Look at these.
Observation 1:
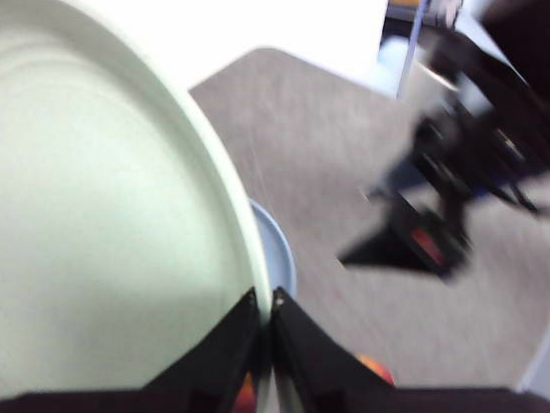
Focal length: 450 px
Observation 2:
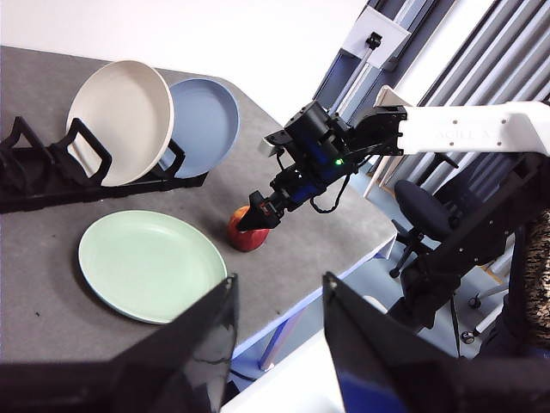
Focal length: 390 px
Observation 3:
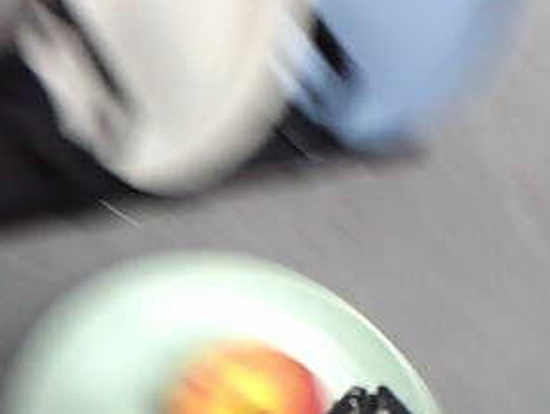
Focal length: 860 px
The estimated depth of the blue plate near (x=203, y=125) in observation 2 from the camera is 73.1 cm.
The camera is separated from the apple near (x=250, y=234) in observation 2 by 65.5 cm.
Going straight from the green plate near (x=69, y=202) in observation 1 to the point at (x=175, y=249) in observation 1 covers 4.4 cm.
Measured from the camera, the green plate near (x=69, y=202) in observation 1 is 16.2 cm away.
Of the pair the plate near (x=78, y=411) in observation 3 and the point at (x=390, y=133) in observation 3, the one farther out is the point at (x=390, y=133) in observation 3.
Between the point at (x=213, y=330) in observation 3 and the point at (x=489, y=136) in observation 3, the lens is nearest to the point at (x=213, y=330) in observation 3.
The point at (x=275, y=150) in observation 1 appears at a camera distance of 86.0 cm.
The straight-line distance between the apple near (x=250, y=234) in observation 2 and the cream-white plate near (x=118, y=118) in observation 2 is 28.1 cm.
